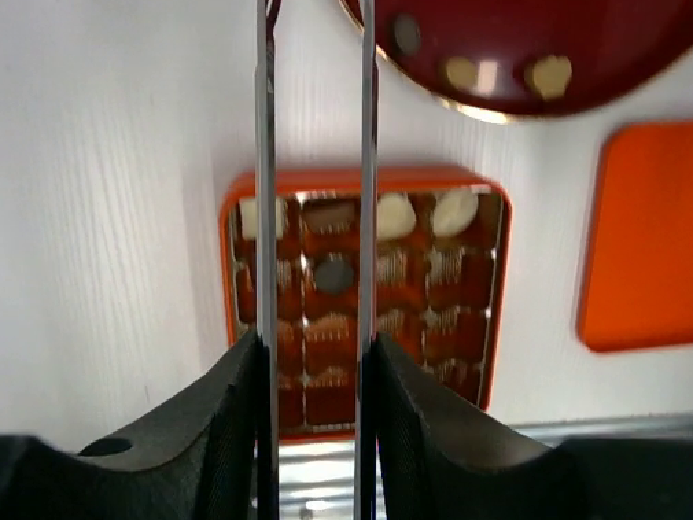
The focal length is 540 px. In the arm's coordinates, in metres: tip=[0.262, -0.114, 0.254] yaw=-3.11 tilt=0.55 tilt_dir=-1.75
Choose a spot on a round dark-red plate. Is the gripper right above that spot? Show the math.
Round dark-red plate: at (618, 11)
Spot straight below the gripper: (277, 198)
Error right in the image: about 0.229 m
Error up in the image: about 0.118 m
Image right, in the arm's axes = (cos(yaw), sin(yaw)) = (cos(-3.11), sin(-3.11)) = (-1.000, -0.032)
Image up, in the arm's axes = (-sin(yaw), cos(yaw)) = (0.032, -1.000)
Move = error right * image right + error up * image up = 0.229 * (-1.000, -0.032) + 0.118 * (0.032, -1.000) = (-0.225, -0.125) m
Target = tip + move = (0.262, -0.114) + (-0.225, -0.125) = (0.037, -0.239) m
Length of the move = sqrt((-0.225)^2 + (-0.125)^2) = 0.257 m
Lined up (within 0.02 m)? 0.257 >= 0.02, so no
